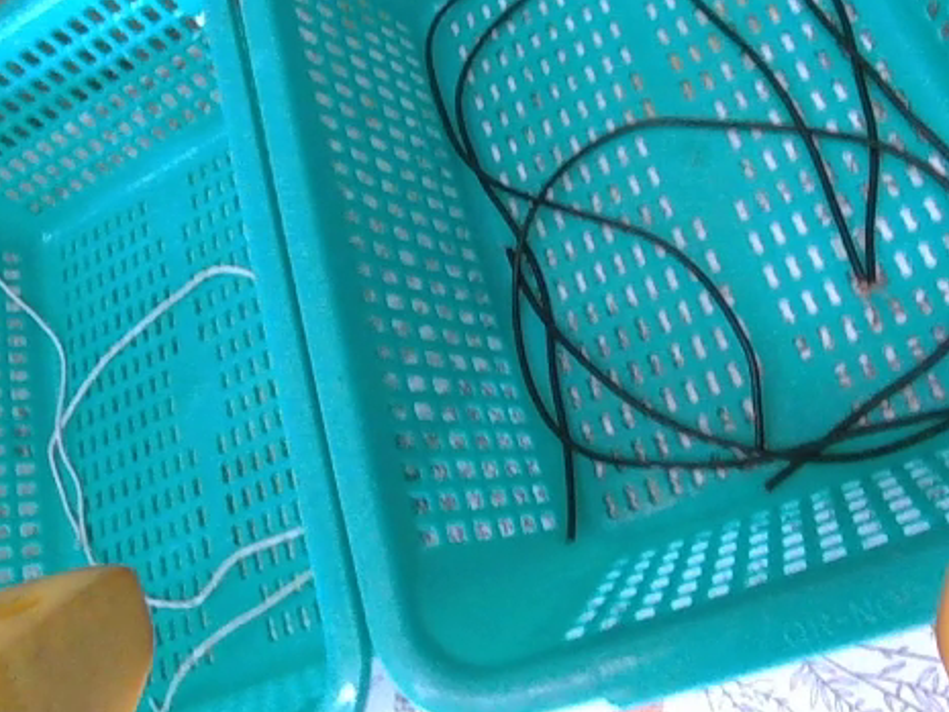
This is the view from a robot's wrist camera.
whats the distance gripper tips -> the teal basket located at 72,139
435 millimeters.
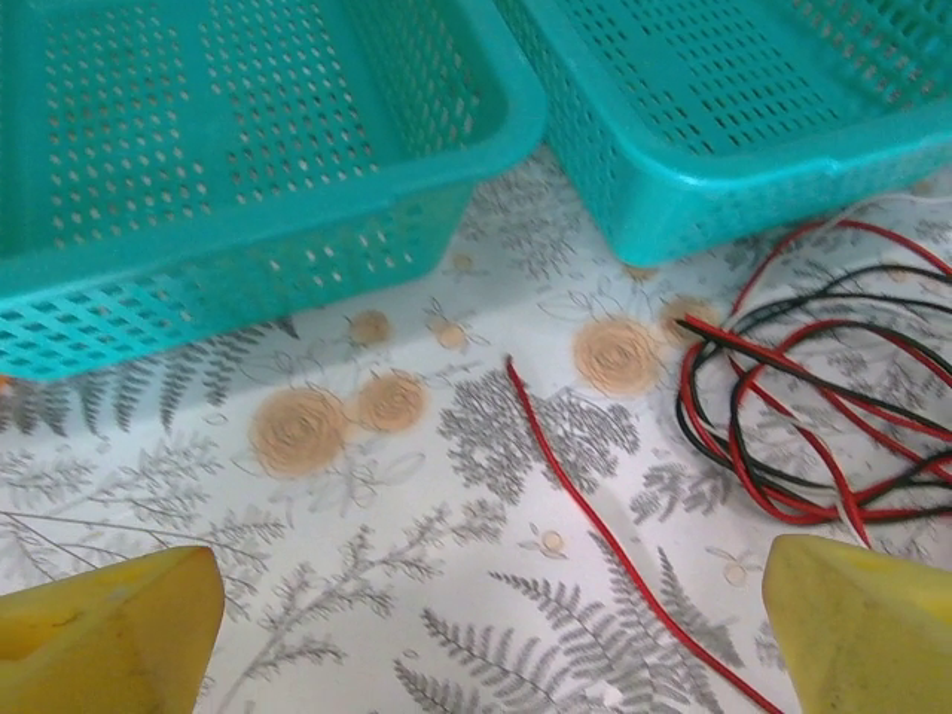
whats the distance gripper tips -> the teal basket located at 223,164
297 millimeters.
